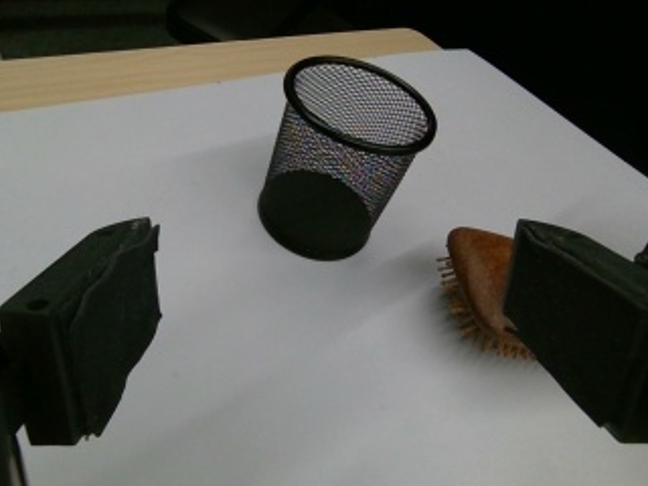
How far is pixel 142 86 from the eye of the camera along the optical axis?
39.1 cm

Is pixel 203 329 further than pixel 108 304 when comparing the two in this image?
Yes

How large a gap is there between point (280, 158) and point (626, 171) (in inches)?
17.87

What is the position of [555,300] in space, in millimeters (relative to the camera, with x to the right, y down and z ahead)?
(45, 11, 88)

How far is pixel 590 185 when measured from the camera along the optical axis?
1.540 ft

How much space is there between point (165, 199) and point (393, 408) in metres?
0.194

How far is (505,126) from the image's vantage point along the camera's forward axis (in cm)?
50.0

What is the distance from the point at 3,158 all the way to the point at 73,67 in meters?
0.151

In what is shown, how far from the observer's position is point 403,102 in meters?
0.276

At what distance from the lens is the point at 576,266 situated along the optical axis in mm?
82

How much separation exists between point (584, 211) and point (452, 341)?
0.242 m

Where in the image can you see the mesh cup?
(345, 152)

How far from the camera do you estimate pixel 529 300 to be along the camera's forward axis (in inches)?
3.75

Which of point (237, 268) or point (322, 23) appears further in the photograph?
point (322, 23)

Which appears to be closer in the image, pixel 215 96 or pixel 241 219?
pixel 241 219

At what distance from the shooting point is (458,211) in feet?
1.229

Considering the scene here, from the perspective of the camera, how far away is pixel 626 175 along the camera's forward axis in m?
0.510

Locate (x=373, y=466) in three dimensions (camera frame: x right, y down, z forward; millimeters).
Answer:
(25, 112, 220)
